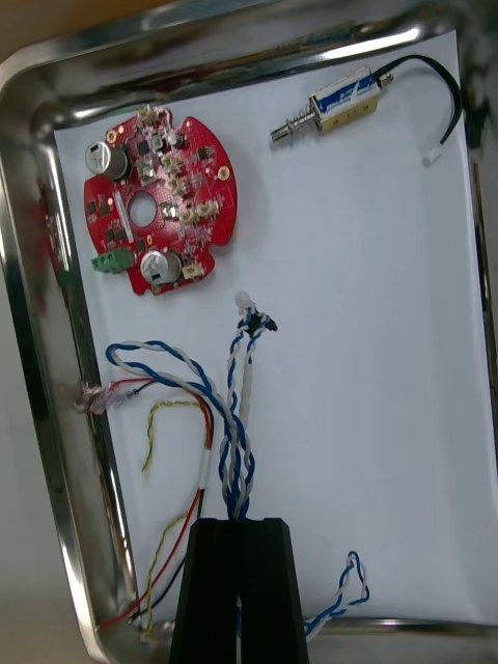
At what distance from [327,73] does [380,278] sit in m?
0.10

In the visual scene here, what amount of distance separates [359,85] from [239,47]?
6.1 cm

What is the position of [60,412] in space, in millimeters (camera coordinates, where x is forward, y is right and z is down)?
(222, -98, 44)

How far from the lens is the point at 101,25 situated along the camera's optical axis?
0.19m

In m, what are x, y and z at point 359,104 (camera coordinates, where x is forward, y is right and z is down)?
(0.191, 0.056, -0.107)

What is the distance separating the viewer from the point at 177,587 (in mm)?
249

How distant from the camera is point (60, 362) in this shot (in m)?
0.23

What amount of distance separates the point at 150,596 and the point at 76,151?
0.882ft

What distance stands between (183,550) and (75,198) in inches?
8.54

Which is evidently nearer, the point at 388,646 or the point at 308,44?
the point at 308,44

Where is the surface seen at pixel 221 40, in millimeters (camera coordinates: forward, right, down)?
(192, -9, -138)

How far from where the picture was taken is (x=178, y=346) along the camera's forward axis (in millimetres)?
231

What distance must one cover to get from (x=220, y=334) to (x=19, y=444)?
15.4 centimetres

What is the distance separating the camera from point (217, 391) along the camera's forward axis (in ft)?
0.75

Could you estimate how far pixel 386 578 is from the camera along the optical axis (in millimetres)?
227

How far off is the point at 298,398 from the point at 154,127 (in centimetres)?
16.0

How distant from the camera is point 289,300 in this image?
0.712 ft

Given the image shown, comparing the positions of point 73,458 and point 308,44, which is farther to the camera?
point 73,458

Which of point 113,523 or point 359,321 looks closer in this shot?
point 359,321

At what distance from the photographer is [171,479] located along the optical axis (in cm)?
24.2

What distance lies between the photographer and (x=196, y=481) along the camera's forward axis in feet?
0.79
